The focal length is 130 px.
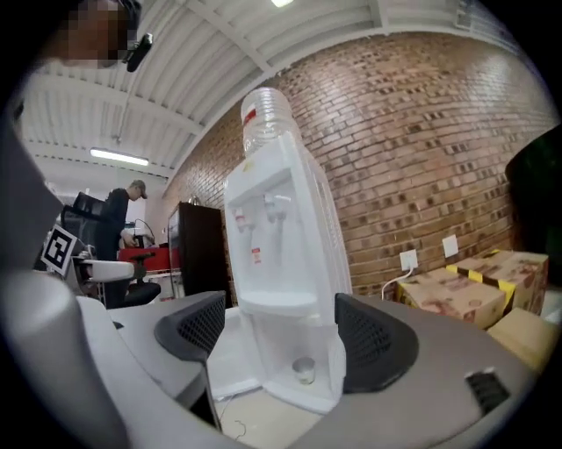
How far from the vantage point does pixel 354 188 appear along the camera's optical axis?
66.3cm

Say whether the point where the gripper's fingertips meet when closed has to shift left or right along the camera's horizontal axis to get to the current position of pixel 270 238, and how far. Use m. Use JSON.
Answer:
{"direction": "left", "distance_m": 0.026}

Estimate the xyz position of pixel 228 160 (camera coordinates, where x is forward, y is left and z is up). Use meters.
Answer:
(1.244, 0.572, 0.687)

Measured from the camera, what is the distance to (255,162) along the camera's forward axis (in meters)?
0.343

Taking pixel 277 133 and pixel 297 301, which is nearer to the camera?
pixel 297 301

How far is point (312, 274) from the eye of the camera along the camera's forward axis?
257 millimetres

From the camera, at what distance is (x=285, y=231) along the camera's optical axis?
311 millimetres

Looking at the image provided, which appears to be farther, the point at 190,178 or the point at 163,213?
the point at 163,213

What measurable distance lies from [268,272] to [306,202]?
0.212 metres

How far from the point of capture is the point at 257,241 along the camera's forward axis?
0.370 m

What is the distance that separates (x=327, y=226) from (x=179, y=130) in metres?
3.021

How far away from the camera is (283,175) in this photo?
29.2cm

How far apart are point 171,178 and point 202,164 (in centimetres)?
165.5

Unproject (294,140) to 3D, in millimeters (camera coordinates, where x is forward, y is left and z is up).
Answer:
(288, -27, 206)

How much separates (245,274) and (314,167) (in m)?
0.380

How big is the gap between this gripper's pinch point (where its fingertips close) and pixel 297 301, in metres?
0.199

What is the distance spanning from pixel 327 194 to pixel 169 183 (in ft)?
11.607

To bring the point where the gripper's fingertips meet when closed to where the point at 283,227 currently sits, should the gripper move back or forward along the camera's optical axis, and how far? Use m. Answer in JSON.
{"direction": "forward", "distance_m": 0.208}

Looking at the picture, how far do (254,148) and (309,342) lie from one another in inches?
24.59

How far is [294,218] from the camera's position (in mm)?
290

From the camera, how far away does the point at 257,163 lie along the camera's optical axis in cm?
33.7

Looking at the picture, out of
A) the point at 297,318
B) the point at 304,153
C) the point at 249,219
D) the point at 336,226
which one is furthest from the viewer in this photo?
the point at 336,226

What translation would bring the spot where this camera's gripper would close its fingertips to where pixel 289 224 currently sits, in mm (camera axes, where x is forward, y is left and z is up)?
(195, -21, 56)

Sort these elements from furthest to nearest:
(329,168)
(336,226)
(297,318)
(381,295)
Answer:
1. (329,168)
2. (381,295)
3. (336,226)
4. (297,318)

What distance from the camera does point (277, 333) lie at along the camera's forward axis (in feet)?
0.982

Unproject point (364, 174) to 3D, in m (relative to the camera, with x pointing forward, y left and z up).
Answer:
(0.634, -0.447, 0.278)

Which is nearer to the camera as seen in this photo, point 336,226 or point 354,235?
point 336,226
